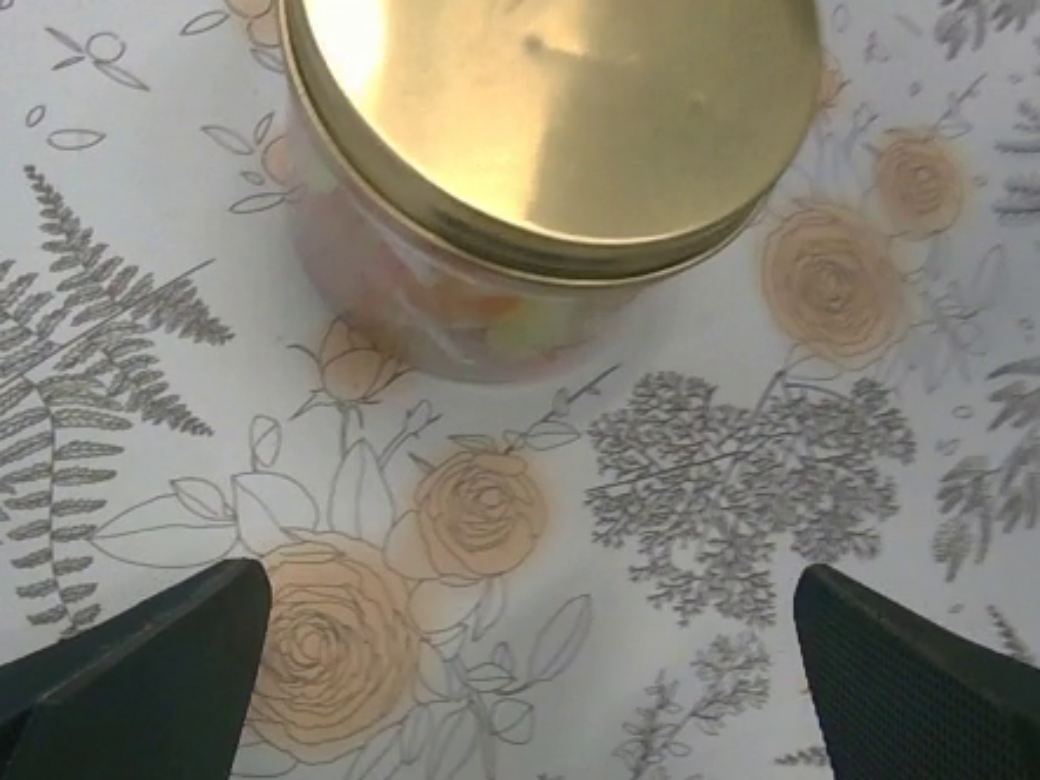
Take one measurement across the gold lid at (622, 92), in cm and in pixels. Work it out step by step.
Physical size ≈ 7.7 cm
Edge pixels: (299, 92), (815, 92)
Apparent size = 815 − 299 = 516 px
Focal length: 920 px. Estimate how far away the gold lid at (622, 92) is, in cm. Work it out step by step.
Distance from the camera = focal length × physical size / apparent size = 920 × 7.7 / 516 = 13.7 cm
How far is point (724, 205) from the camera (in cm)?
13.4
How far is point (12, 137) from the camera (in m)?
0.17
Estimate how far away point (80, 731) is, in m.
0.09
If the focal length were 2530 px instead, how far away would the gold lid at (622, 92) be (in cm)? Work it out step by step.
Distance from the camera = focal length × physical size / apparent size = 2530 × 7.7 / 516 = 37.8 cm
